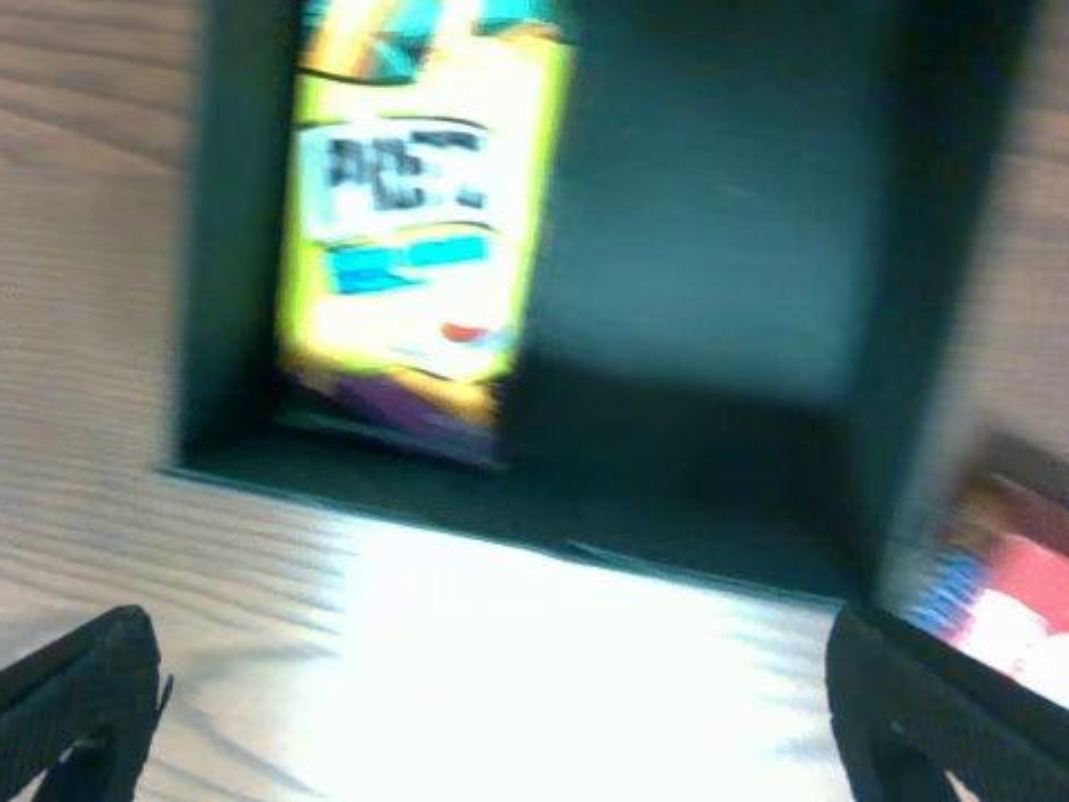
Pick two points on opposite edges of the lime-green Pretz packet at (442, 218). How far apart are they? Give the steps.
True size ~ 8.0 cm
Edges: (290, 195), (536, 233)
Apparent size = sqrt((536 - 290)**2 + (233 - 195)**2) = 249 px
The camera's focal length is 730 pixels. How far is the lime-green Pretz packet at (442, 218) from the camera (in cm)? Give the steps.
Depth = focal length * true size / apparent size = 730 * 8.0 / 249 = 23.5 cm
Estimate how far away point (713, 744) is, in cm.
27.0
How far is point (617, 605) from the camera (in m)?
0.268
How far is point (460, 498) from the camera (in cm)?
21.5
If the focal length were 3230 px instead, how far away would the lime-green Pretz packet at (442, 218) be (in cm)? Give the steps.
Depth = focal length * true size / apparent size = 3230 * 8.0 / 249 = 103.8 cm
